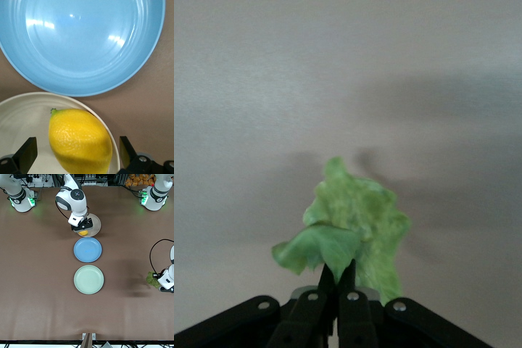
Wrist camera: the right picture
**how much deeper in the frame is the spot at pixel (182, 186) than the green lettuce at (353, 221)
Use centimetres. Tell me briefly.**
9.3 centimetres behind.

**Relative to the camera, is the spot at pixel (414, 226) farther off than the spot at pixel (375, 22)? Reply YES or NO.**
YES

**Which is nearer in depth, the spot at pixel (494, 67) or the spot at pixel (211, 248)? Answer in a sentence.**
The spot at pixel (494, 67) is in front.

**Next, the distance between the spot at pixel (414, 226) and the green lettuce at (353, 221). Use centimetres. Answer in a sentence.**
They're about 10.8 centimetres apart.

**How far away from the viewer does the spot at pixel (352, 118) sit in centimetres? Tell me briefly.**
Estimated at 22.8 centimetres.

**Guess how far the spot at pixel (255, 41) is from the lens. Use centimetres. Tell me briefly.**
Maybe 21.8 centimetres.

